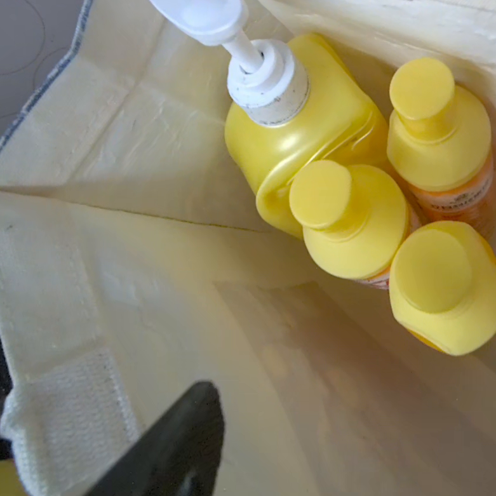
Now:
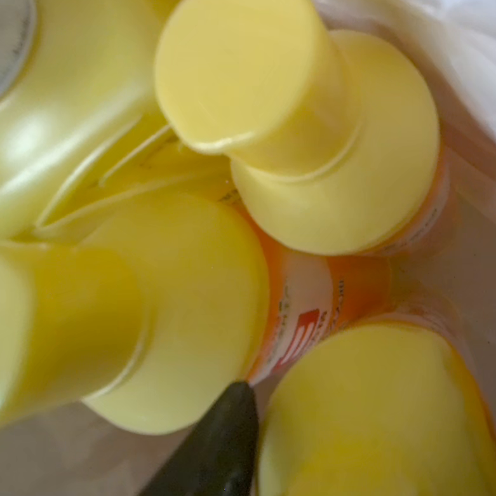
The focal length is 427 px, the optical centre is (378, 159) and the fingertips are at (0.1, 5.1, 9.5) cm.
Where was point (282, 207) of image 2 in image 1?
[419, 159]
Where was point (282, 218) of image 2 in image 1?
[418, 166]
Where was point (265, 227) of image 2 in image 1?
[406, 176]
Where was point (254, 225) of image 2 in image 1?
[394, 181]
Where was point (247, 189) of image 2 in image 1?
[401, 154]
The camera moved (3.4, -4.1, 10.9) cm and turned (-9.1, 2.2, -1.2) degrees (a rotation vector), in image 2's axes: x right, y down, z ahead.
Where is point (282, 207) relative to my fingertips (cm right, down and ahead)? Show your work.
Same point in image 1: (419, 159)
Lens distortion: small
Without the rotation = (419, 159) rotated by (9.1, -2.2, 1.2) degrees = (404, 91)
Disparity in x = 404 - 282 = 122 px
Pixels from centre = 404 - 378 = 26 px
Depth = (focal length · move right - pixels from centre · move ahead) / disparity = (427 · 3.4 - 26 · 10.9) / 122 = (1451.8 - 283.4) / 122 = 1168.4 / 122 = 9.6 cm
Right of the camera = (x - centre x) · depth / focal length = (282 - 378) · 9.6 / 427 = -2.2 cm
Down from the camera = (y - centre y) · depth / focal length = (207 - 159) · 9.6 / 427 = 1.1 cm
Offset = (right, down, depth) - fingertips = (-2.2, 1.1, 9.6) - (0.1, 5.1, 9.5) = (-2.3, -4.0, 0.1) cm
Between the fingers? no
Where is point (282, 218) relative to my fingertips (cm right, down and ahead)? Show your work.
Same point in image 1: (418, 166)
Lens distortion: small
Without the rotation = (418, 166) rotated by (9.1, -2.2, 1.2) degrees = (402, 99)
Disparity in x = 402 - 282 = 120 px
Pixels from centre = 402 - 378 = 24 px
Depth = (focal length · move right - pixels from centre · move ahead) / disparity = (427 · 3.4 - 24 · 10.9) / 120 = (1451.8 - 261.6) / 120 = 1190.2 / 120 = 9.9 cm
Right of the camera = (x - centre x) · depth / focal length = (282 - 378) · 9.9 / 427 = -2.2 cm
Down from the camera = (y - centre y) · depth / focal length = (218 - 159) · 9.9 / 427 = 1.4 cm
Offset = (right, down, depth) - fingertips = (-2.2, 1.4, 9.9) - (0.1, 5.1, 9.5) = (-2.3, -3.7, 0.4) cm
Between the fingers? no
